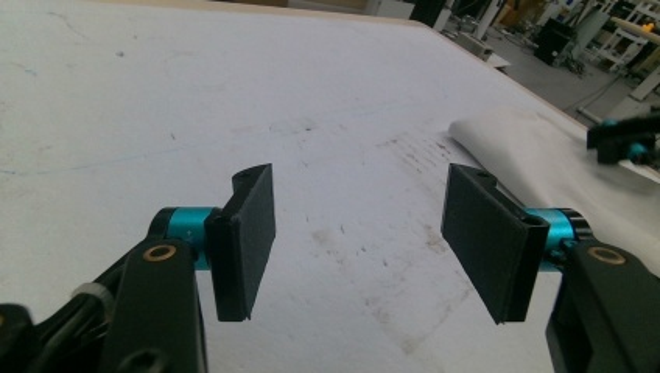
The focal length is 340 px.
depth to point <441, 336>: 165 millimetres
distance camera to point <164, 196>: 172 millimetres
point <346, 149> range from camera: 252 millimetres
